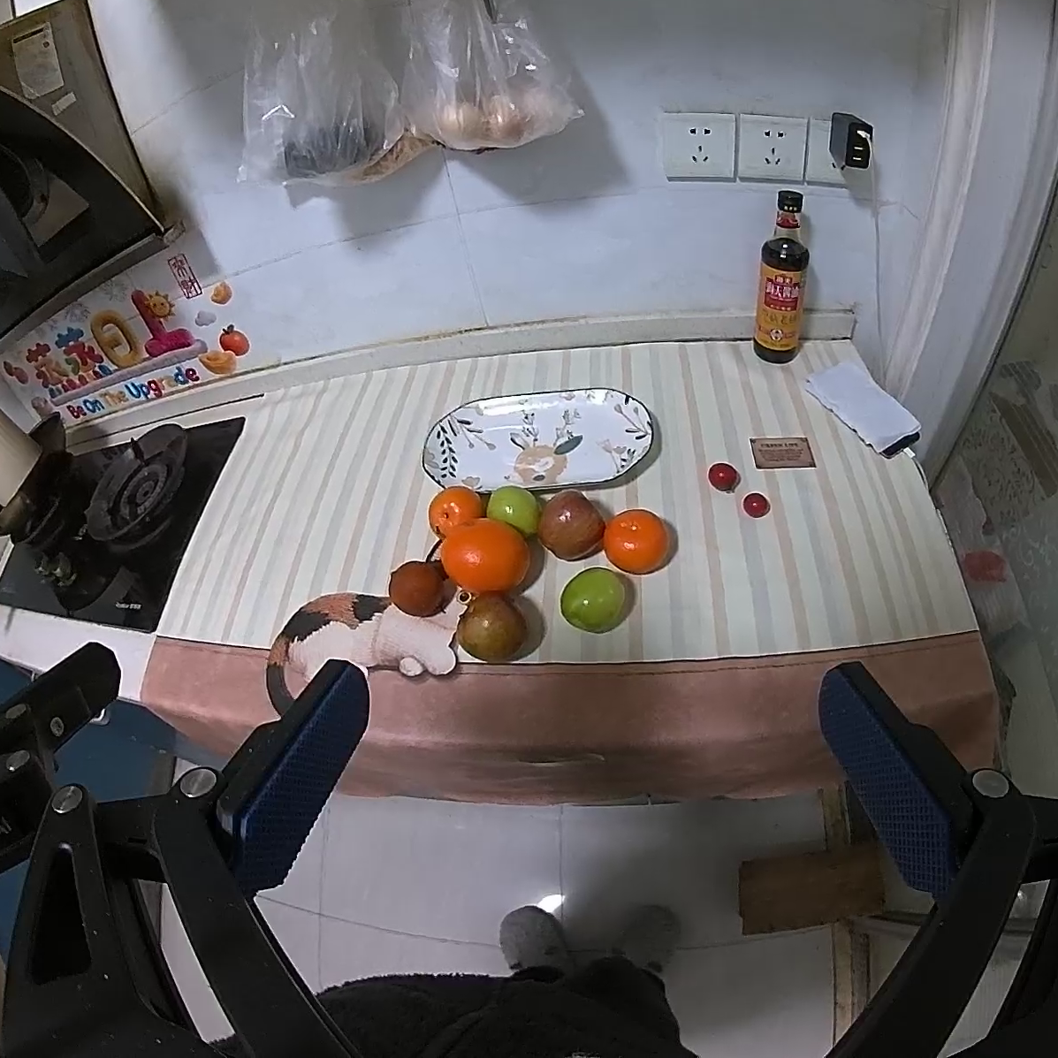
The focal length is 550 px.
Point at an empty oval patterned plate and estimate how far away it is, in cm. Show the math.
Pixel: (541, 439)
Endpoints: (421, 452), (659, 433)
Span in pixels = √((659 - 421)² + (452 - 433)²) = 239 px
True span ≈ 28.3 cm
Depth = focal length × true span / span in pixels = 550 × 28.3 / 239 = 65.1 cm
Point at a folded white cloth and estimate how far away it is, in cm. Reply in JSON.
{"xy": [861, 407], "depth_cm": 62.8}
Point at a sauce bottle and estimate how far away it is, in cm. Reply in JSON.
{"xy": [780, 289], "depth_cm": 61.8}
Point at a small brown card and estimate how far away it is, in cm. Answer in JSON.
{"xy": [784, 452], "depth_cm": 61.3}
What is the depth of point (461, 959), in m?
0.859
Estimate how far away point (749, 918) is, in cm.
83.2
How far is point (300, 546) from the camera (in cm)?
60.1
